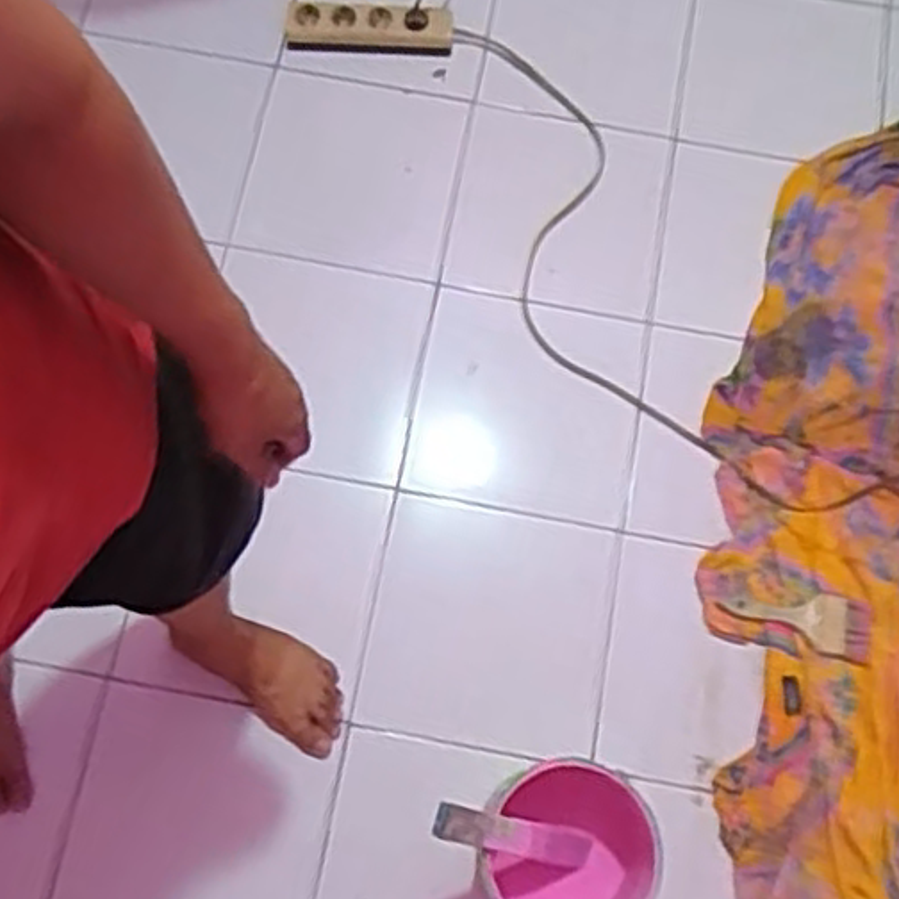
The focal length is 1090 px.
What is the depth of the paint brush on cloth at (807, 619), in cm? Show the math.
Opposite edges: (719, 606), (868, 633)
True size ≈ 18.9 cm
Apparent size = √((868 − 719)² + (633 − 606)²) = 151 px
Depth = focal length × true size / apparent size = 1090 × 18.9 / 151 = 136.4 cm
